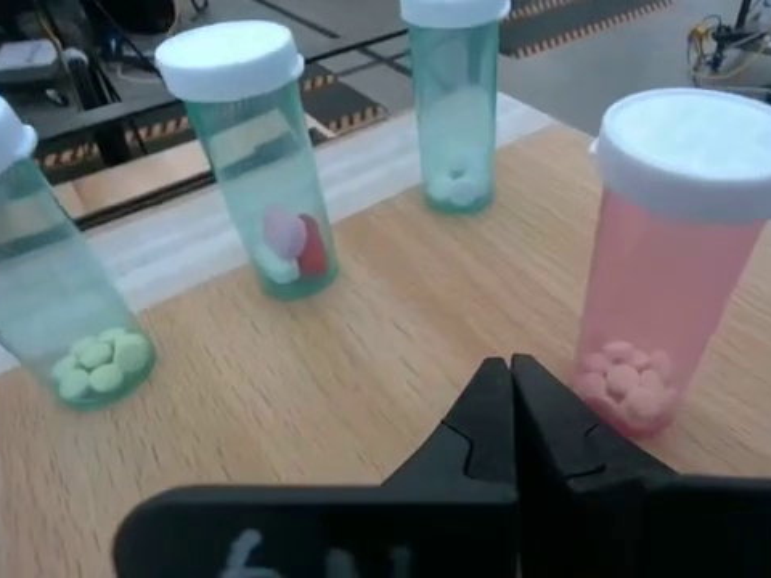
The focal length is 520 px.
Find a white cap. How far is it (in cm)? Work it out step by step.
Position in the image: (228, 61)
Endpoints: (163, 78), (294, 45)
Size in pixels = √((294 − 163)² + (78 − 45)²) = 135 px
Physical size ≈ 2.5 cm
Depth = focal length × physical size ÷ size in pixels = 520 × 2.5 ÷ 135 = 9.6 cm
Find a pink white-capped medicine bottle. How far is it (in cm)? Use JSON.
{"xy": [699, 150], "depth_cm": 6.4}
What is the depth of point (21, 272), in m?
0.09
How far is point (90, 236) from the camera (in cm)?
15.4
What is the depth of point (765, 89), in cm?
234.2
